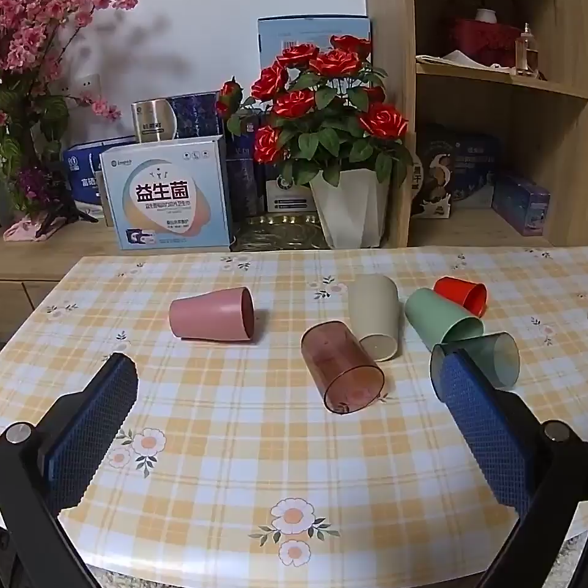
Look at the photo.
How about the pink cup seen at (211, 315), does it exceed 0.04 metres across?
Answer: yes
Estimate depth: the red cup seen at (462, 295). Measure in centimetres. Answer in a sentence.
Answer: Along the camera's viewing axis, the red cup seen at (462, 295) is 47.7 centimetres out.
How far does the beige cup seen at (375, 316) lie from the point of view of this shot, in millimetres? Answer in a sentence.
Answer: The range from the camera to the beige cup seen at (375, 316) is 451 millimetres.
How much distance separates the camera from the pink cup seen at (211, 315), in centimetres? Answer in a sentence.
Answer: In this image, the depth of the pink cup seen at (211, 315) is roughly 47.2 centimetres.
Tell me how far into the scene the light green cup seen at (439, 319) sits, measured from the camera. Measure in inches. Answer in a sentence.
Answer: The light green cup seen at (439, 319) has a depth from the camera of 16.8 inches.
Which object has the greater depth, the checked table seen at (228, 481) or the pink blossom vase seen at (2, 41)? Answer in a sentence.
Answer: Between the checked table seen at (228, 481) and the pink blossom vase seen at (2, 41), the greater distance from the camera belongs to the pink blossom vase.
